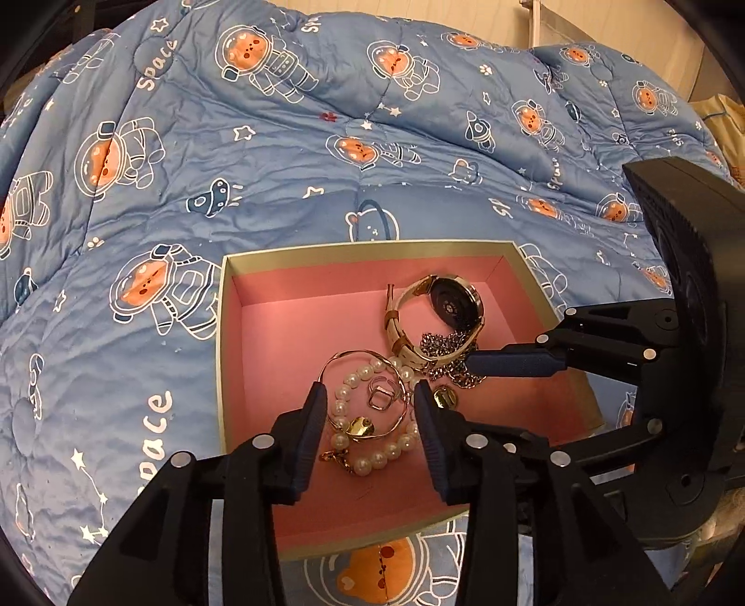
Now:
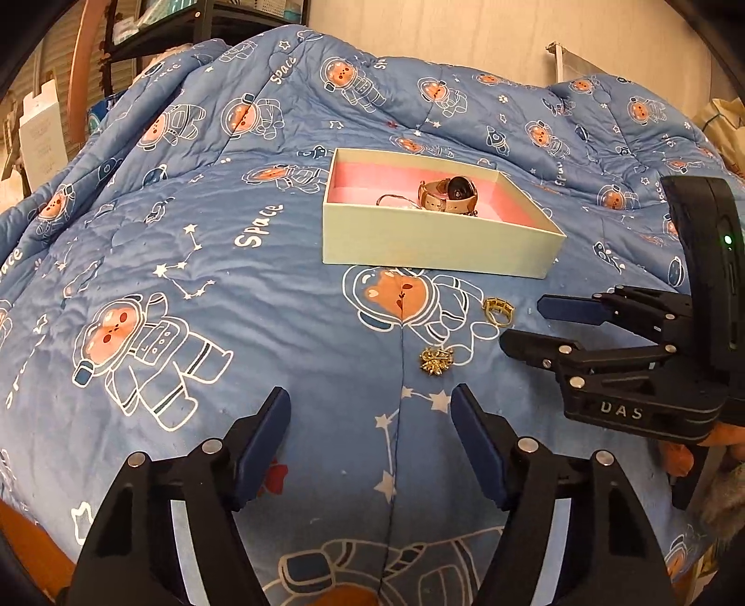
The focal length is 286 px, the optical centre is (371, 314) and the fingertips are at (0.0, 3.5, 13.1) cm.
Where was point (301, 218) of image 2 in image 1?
[201, 432]
